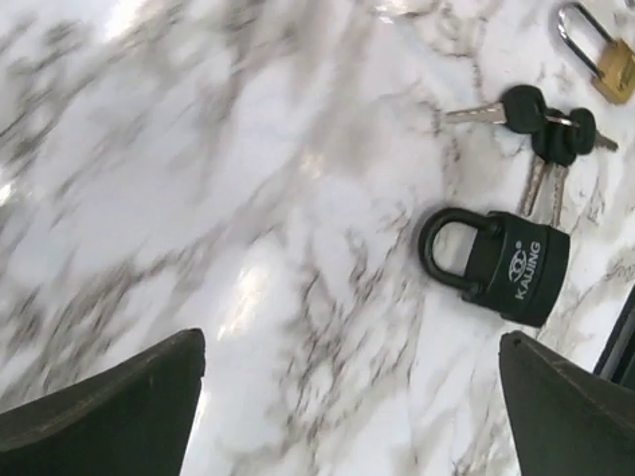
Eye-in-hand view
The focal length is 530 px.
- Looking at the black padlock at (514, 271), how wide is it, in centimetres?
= 5.0
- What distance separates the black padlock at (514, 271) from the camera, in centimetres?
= 27.6
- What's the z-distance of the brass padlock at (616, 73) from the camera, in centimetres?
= 31.3
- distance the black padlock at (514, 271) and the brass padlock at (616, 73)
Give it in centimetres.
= 14.4
